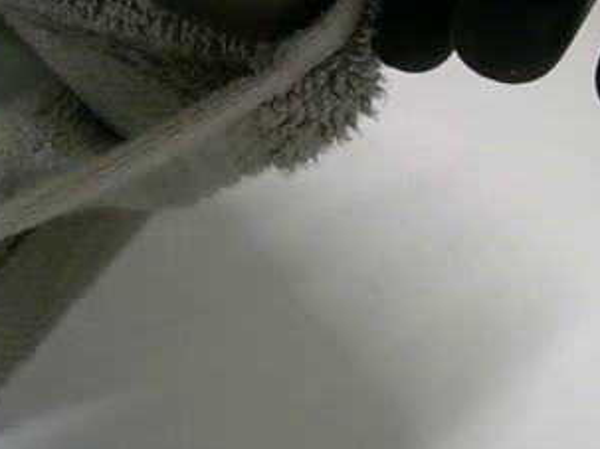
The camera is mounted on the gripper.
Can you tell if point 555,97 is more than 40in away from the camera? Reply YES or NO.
NO
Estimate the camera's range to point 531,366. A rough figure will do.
That's 26cm.
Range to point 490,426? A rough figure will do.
Point 490,426 sits about 24cm away.
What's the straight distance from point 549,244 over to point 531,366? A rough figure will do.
Straight line: 7cm.
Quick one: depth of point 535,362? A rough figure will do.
It's roughly 27cm from the lens.
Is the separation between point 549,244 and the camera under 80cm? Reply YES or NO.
YES
